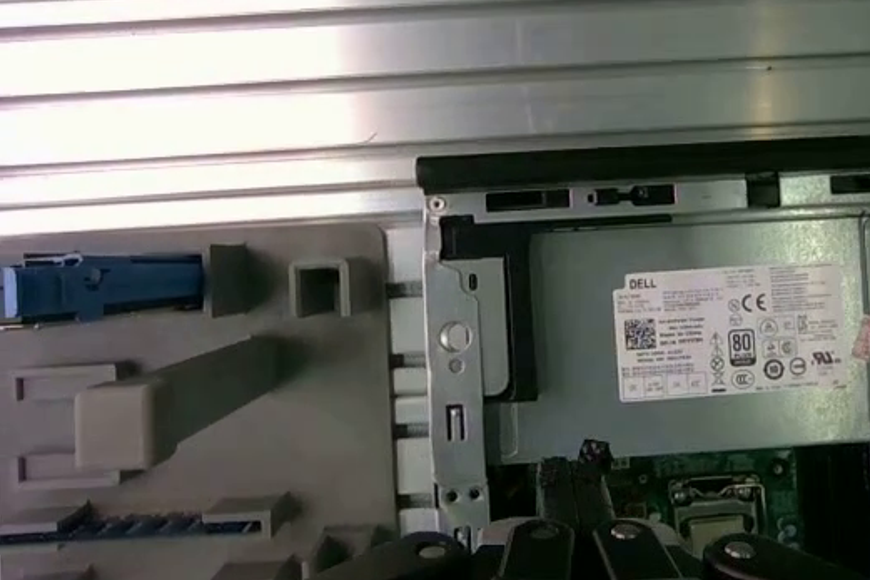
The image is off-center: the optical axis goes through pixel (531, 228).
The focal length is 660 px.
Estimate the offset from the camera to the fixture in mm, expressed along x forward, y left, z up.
(270, 137, -65)

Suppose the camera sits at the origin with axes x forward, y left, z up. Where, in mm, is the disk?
(248, 165, -23)

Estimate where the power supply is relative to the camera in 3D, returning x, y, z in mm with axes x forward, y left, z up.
(220, -56, -37)

